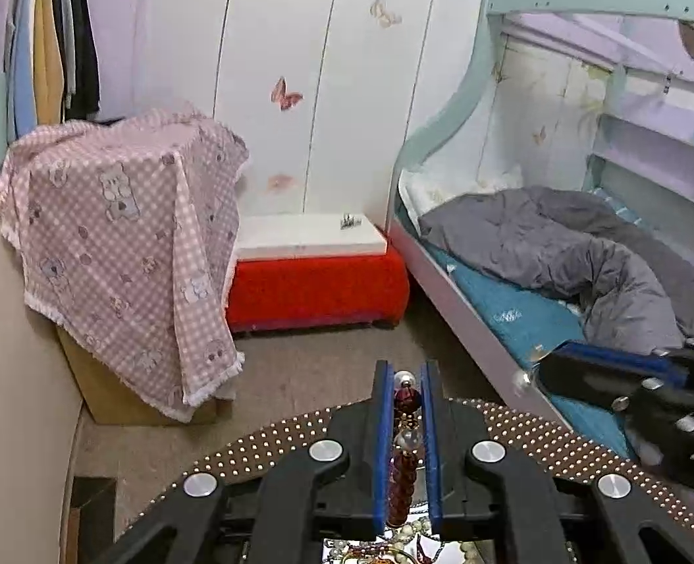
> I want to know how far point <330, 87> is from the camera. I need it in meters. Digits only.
1.456
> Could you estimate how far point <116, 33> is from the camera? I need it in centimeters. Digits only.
106.3
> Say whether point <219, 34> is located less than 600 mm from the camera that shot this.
Nope
